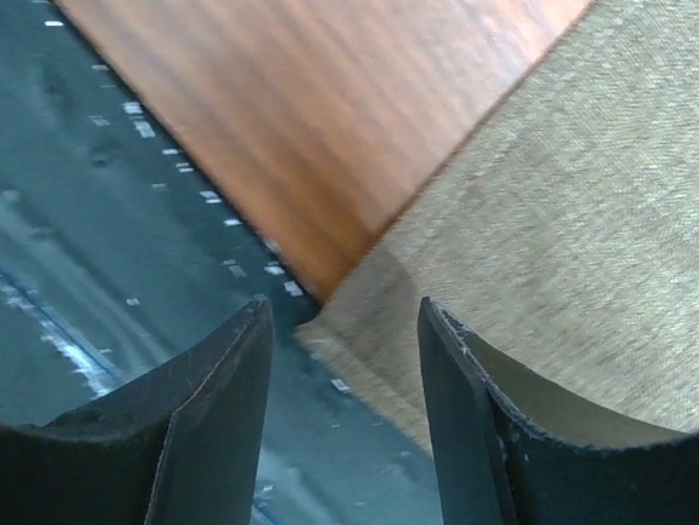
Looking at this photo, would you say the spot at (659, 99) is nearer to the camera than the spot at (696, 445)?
no
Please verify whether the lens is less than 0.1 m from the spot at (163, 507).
yes
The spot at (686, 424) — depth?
about 0.185 m
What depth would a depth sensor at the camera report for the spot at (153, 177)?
about 0.146 m
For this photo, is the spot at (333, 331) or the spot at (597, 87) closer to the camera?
the spot at (597, 87)
